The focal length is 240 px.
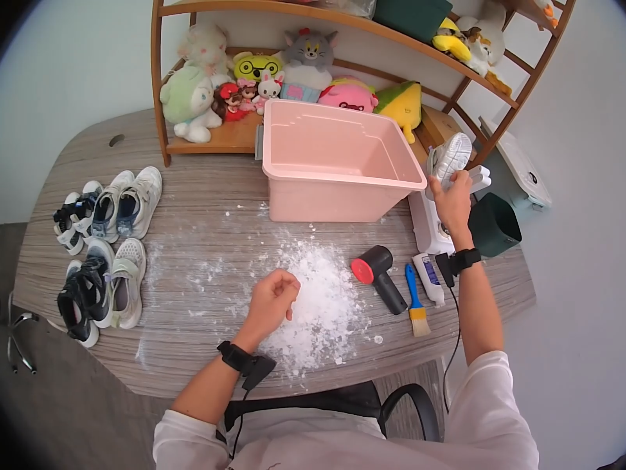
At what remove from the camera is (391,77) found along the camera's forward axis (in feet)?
2.196

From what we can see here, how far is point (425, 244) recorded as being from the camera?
0.564 meters

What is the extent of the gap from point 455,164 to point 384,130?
19.8cm

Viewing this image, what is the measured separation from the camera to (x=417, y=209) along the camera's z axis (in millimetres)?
609

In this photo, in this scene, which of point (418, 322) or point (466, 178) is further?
point (418, 322)

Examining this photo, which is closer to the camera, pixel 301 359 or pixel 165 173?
pixel 301 359

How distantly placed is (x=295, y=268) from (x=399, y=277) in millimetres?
243

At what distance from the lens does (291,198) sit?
1.473 ft

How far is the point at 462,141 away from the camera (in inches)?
15.94

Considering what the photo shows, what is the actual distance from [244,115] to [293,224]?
1.177 feet

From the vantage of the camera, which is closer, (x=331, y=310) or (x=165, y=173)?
(x=331, y=310)

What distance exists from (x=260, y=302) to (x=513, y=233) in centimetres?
75.5

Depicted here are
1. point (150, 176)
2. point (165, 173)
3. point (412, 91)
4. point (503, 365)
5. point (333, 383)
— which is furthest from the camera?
point (412, 91)

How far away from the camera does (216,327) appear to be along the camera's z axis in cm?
39.1

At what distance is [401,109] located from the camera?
68.4cm

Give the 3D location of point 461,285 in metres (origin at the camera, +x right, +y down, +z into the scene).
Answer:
(0.277, 0.095, 0.382)

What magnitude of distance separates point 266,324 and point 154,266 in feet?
0.885

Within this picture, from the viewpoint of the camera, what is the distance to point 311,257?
506 millimetres

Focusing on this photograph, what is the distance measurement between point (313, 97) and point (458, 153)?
0.440 m

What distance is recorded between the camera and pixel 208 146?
0.522 metres

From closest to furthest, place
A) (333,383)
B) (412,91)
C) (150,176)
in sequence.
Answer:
(333,383) < (150,176) < (412,91)

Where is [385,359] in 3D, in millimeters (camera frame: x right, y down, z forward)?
(145, 254, 429)

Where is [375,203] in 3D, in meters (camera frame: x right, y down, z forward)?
(0.132, -0.067, 0.496)
